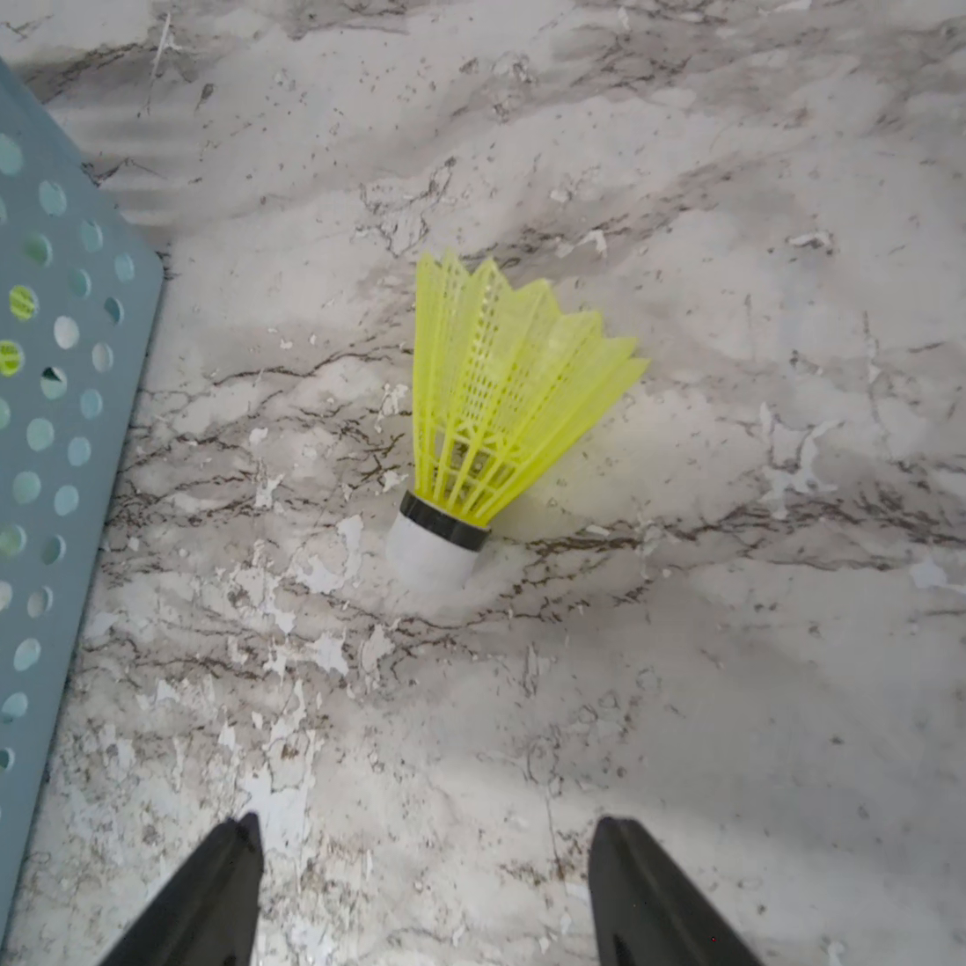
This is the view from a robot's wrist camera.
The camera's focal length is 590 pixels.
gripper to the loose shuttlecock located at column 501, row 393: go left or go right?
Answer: Right
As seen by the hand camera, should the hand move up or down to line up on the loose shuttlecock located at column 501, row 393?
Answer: Up
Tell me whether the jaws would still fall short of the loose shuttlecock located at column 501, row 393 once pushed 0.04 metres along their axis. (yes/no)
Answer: Yes
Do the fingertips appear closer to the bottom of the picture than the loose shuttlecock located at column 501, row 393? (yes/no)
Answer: Yes
